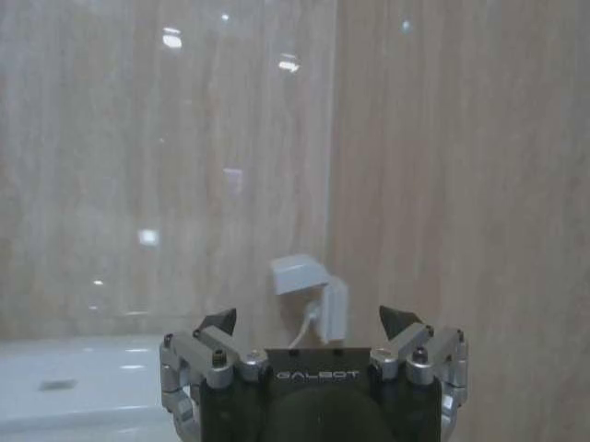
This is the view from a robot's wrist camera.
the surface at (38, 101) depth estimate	22.3 inches
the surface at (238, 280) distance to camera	24.7 inches
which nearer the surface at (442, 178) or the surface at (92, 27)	The surface at (442, 178)
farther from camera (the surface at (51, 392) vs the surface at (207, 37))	The surface at (207, 37)
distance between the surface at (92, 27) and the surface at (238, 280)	18.9 inches
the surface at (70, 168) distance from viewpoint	22.6 inches
